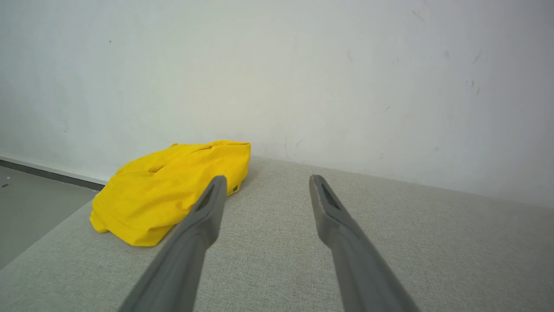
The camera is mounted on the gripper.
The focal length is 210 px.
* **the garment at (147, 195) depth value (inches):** 11.5
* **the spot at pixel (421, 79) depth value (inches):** 19.0
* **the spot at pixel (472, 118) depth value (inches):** 19.5
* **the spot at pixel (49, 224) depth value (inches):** 31.4
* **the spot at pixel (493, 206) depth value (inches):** 15.7
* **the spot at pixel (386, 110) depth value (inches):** 20.9
